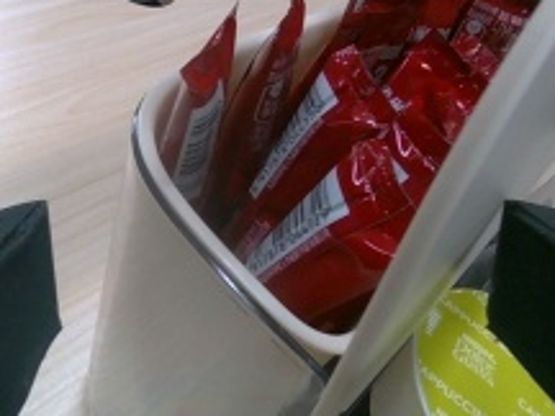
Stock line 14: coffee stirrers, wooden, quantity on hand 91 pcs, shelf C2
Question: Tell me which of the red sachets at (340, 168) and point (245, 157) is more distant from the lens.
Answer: Point (245, 157).

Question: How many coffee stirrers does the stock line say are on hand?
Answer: The stock line lists 91 pieces on hand.

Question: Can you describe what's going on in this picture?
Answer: A cream-coloured holder with a thin shiny band below its rim is filled with shiny red packets, some showing white barcode labels. A bright green lid with the word cappuccino on it peeks out at the lower right, and dark gripper fingers show at both sides. Everything sits on a light wood-look surface.

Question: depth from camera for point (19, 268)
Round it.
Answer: 8 centimetres.

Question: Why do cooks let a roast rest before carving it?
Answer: Resting helps the meat hold on to its juices when it is sliced.

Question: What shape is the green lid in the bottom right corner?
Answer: It looks round, though only part of it is in view.

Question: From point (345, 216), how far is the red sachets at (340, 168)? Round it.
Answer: 1 centimetre.

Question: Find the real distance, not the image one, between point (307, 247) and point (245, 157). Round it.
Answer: 4 centimetres.

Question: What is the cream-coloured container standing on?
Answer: a pale wood-look surface

